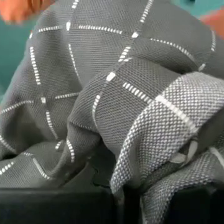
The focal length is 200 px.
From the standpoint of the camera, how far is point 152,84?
2.55 inches

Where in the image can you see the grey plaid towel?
[150,180]

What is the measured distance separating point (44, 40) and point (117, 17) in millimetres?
36

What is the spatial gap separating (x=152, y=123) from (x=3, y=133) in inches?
2.82

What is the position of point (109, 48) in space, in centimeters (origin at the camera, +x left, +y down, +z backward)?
(0.1, -2.7, -8.5)

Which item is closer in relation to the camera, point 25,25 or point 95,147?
point 95,147

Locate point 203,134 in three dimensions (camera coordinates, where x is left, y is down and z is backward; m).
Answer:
(-0.028, 0.007, -0.063)

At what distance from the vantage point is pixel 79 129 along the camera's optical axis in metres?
0.076

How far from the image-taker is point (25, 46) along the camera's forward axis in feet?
0.994

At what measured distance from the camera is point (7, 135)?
0.305 feet

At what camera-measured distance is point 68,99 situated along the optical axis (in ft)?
0.315

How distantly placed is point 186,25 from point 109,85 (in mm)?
45

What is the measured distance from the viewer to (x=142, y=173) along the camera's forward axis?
61 millimetres

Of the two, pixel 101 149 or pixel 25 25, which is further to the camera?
pixel 25 25

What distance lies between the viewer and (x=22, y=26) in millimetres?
289

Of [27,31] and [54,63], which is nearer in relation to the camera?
[54,63]

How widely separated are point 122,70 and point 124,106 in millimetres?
13

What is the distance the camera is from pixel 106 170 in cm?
6.9
